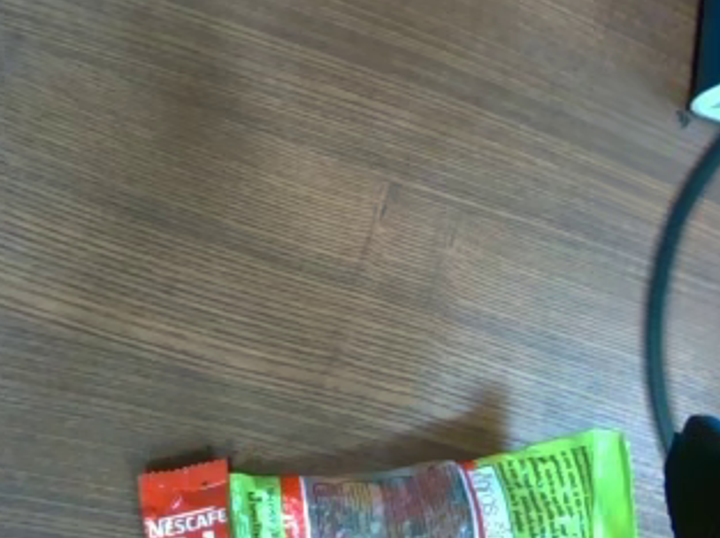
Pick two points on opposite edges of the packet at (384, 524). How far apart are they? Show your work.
True size ≈ 16.5 cm
Endpoints: (226, 530), (633, 517)
Size in pixels = √((633 − 226)² + (530 − 517)²) = 407 px
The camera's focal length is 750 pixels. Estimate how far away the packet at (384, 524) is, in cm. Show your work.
Depth = focal length × true size ÷ size in pixels = 750 × 16.5 ÷ 407 = 30.4 cm
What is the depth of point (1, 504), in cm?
27.1
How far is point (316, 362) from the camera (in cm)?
31.3
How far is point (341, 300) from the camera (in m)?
0.319
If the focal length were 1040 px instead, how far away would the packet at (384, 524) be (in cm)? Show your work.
Depth = focal length × true size ÷ size in pixels = 1040 × 16.5 ÷ 407 = 42.2 cm
